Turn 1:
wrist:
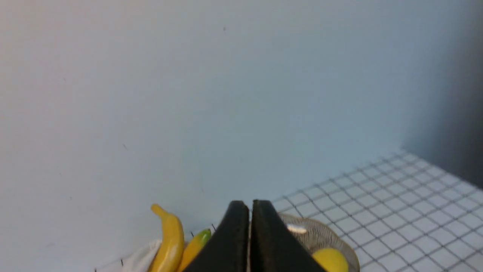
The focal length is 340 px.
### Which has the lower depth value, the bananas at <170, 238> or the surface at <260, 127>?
The bananas at <170, 238>

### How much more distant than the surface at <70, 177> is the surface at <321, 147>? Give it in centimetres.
Approximately 26.0 centimeters

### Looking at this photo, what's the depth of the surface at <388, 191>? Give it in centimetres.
Approximately 85.1 centimeters

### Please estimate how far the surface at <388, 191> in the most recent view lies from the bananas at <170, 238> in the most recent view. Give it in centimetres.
Approximately 57.4 centimeters

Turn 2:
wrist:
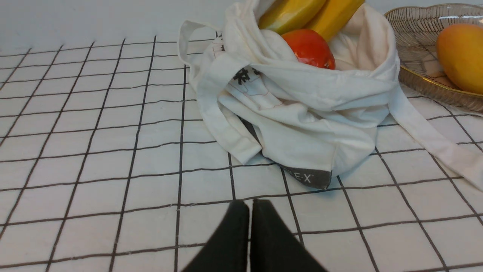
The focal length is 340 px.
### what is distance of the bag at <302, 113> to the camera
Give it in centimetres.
Approximately 32.3 centimeters

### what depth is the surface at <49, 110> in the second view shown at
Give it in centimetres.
Approximately 39.6 centimeters

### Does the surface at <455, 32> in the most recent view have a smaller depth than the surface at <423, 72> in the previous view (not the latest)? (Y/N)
Y

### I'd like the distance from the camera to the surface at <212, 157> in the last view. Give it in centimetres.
Approximately 33.4 centimeters

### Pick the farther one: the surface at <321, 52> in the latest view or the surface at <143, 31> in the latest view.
The surface at <143, 31> in the latest view

